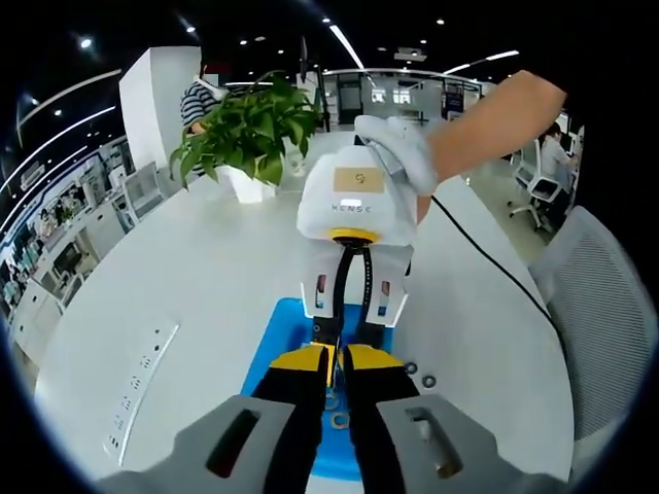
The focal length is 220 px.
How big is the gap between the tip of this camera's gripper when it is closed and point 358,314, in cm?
10.5

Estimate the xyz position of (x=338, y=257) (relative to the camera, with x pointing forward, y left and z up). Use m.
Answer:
(0.169, -0.004, -0.008)

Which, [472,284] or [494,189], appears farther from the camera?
[494,189]

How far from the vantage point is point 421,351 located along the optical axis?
0.694ft

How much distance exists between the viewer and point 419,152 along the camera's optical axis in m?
0.100

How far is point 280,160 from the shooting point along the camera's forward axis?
45.6 centimetres

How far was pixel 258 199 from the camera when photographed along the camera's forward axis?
1.852 feet

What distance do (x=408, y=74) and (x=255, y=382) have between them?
20.597ft

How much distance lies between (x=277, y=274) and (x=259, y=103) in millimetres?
404

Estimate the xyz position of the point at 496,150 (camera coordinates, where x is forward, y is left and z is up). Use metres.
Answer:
(0.160, -0.168, 0.099)

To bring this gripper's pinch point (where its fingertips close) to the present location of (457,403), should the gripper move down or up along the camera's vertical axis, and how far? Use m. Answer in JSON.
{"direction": "down", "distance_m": 0.103}

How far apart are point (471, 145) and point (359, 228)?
161 millimetres

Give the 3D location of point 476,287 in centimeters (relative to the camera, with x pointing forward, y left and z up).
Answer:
(27.0, -21.4, -6.0)

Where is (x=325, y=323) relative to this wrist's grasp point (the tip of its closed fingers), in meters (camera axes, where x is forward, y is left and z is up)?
(0.048, 0.009, -0.002)

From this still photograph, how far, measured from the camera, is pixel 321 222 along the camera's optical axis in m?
0.111

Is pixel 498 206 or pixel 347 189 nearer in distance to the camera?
pixel 347 189

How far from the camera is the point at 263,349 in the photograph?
0.183 meters

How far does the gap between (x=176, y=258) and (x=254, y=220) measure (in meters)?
0.209

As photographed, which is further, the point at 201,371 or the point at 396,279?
the point at 201,371

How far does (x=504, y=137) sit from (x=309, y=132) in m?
0.424

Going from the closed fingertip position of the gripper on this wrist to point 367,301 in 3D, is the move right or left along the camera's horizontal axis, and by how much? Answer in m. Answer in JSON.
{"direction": "right", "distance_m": 0.022}

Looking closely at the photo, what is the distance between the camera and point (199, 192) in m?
0.733

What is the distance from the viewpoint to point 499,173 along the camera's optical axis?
9.486ft

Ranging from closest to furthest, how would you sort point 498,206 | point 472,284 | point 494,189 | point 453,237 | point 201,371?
1. point 201,371
2. point 472,284
3. point 453,237
4. point 498,206
5. point 494,189

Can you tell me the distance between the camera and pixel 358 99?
4.760m

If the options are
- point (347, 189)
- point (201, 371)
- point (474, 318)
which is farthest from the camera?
point (474, 318)

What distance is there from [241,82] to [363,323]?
19.288 feet
